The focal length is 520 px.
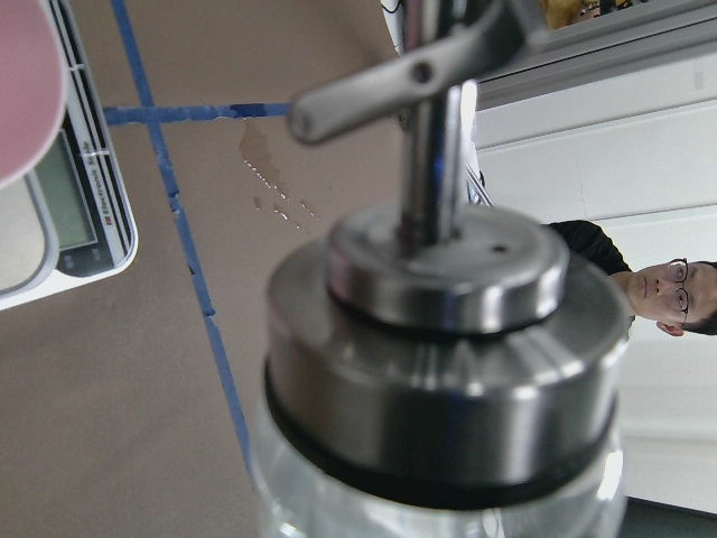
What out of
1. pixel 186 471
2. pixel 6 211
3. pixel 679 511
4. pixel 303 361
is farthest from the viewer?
pixel 679 511

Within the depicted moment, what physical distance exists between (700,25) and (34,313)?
56.9 cm

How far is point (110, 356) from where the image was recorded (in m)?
0.274

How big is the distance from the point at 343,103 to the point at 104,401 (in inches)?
7.94

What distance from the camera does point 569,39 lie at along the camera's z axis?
525 mm

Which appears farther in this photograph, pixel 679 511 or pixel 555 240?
pixel 679 511

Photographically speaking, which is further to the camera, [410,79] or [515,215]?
[515,215]

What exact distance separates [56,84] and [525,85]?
1.688 ft

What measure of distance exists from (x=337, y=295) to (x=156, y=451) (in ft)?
0.560

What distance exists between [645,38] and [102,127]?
0.486 meters

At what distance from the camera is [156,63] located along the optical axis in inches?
12.62

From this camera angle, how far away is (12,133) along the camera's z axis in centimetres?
12.7

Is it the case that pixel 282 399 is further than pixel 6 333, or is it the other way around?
pixel 6 333

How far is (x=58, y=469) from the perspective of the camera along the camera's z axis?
245 millimetres

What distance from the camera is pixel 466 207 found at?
0.708 feet

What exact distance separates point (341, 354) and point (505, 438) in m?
0.062

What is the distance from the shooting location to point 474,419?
6.60 inches

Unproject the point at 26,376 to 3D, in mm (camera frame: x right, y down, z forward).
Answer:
(-153, 50, 236)

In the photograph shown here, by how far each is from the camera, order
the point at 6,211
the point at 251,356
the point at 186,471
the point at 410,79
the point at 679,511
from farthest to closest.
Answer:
the point at 679,511
the point at 251,356
the point at 186,471
the point at 6,211
the point at 410,79

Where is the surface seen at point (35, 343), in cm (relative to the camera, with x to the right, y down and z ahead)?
(-15.1, 3.6, 24.1)

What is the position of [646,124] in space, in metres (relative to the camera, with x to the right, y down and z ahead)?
(1.193, -0.592, 2.149)

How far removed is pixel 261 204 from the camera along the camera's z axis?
395mm

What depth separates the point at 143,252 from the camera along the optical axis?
29.9cm
